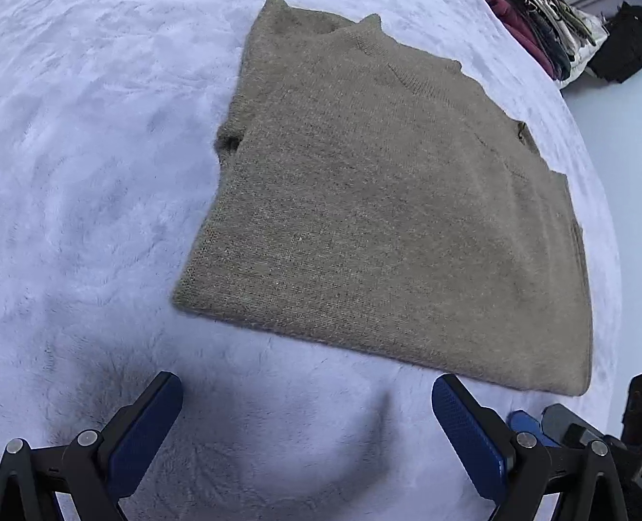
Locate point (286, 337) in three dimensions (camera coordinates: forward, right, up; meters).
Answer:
(0.126, -0.015, -0.033)

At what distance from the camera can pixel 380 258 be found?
14.6cm

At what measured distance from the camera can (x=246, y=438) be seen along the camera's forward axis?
10.8cm

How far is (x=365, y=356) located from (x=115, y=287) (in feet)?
0.381

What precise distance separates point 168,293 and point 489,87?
0.392 m

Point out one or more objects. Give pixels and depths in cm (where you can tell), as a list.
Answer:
- black bag (629,39)
- brown knit sweater (391,209): 15.9 cm
- pale fleece bed cover (60,175): 10.0 cm

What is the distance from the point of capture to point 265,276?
121 millimetres

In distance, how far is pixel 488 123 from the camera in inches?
9.56

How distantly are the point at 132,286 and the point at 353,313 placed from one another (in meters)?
0.097

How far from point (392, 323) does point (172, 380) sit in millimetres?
100

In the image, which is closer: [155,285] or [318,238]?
[155,285]

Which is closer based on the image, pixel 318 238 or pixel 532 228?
pixel 318 238

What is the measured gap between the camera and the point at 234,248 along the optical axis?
4.70 inches

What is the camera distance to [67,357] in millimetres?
86

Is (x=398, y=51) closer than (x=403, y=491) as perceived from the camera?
No

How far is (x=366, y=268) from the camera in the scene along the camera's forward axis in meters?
0.141

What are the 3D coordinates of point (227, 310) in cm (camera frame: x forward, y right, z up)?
(11.2, -3.7, -1.9)

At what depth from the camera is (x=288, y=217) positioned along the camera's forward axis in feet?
0.439
